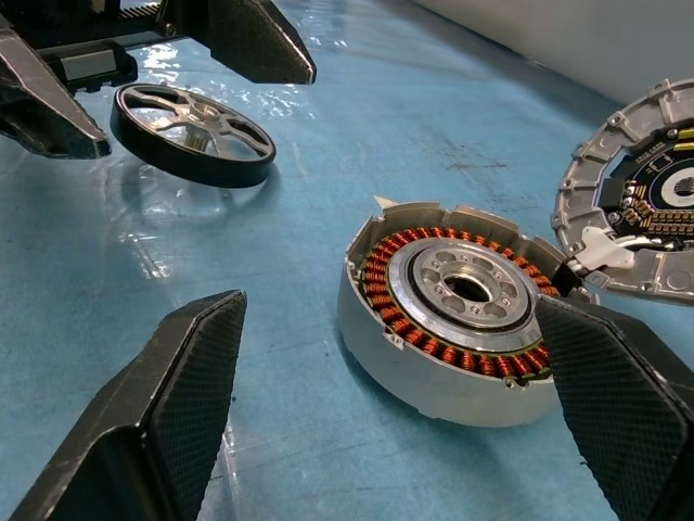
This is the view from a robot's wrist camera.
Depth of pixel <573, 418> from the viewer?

3.4 in

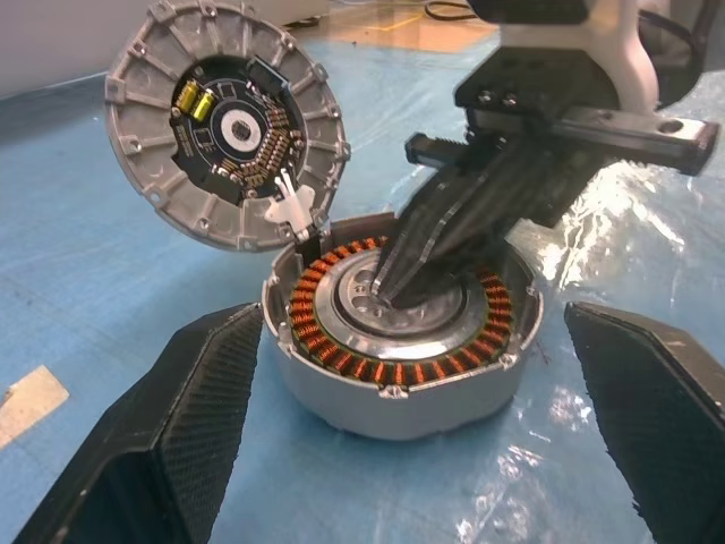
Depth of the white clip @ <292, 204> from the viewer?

6.7 in

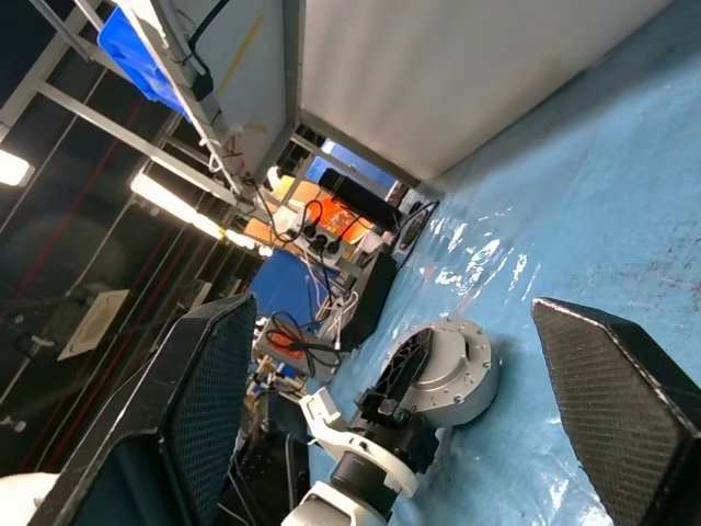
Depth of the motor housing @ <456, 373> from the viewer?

12.8 in

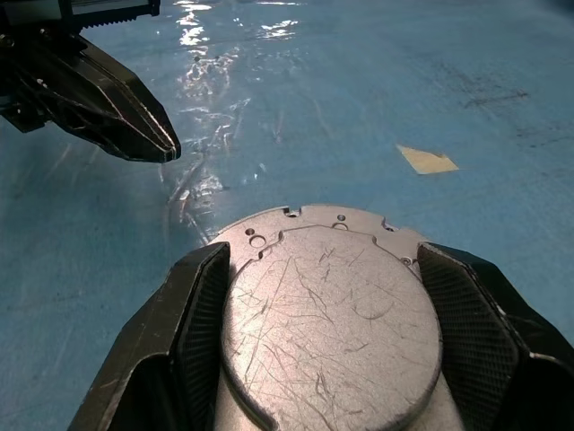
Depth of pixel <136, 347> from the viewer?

2.4 in

